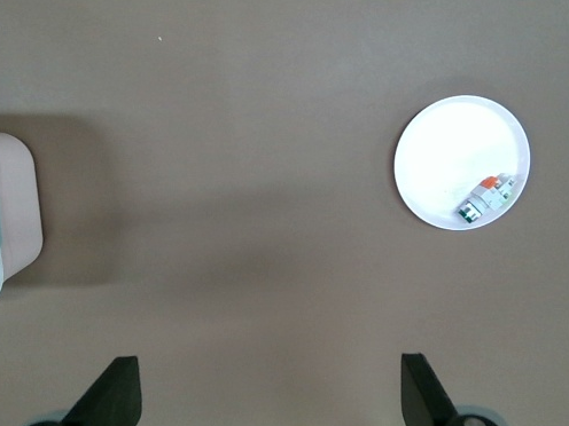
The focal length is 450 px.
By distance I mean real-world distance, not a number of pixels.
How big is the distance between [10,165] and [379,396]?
0.62 metres

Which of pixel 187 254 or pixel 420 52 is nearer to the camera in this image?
pixel 420 52

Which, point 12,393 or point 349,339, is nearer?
point 349,339

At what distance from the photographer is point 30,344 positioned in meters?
0.71

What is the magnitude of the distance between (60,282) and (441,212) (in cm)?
57.5

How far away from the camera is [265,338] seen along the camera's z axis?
68.3cm

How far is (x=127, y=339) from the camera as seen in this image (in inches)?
27.42

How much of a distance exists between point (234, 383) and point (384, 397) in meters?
0.24

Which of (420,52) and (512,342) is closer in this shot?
(420,52)

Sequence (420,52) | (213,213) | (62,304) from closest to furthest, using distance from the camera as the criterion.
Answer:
(420,52), (213,213), (62,304)

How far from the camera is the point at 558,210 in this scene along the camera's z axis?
61.7 centimetres

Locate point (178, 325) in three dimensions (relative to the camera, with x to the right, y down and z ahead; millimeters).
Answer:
(-162, 172, 687)

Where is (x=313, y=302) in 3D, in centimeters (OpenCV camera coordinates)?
(4.4, 13.4, 66.7)

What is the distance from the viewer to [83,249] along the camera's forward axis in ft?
2.20

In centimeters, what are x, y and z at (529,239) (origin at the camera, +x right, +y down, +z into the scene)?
(35.5, 3.9, 62.9)

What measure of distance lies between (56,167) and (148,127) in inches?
5.87

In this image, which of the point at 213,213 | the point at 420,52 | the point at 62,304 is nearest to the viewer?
the point at 420,52

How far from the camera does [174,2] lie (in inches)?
23.29

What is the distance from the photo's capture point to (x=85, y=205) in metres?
0.66

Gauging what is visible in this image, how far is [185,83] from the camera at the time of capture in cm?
61.3

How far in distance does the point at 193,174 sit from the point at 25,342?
38.3 cm

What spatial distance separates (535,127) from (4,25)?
745mm

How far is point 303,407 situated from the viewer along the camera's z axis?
704 millimetres
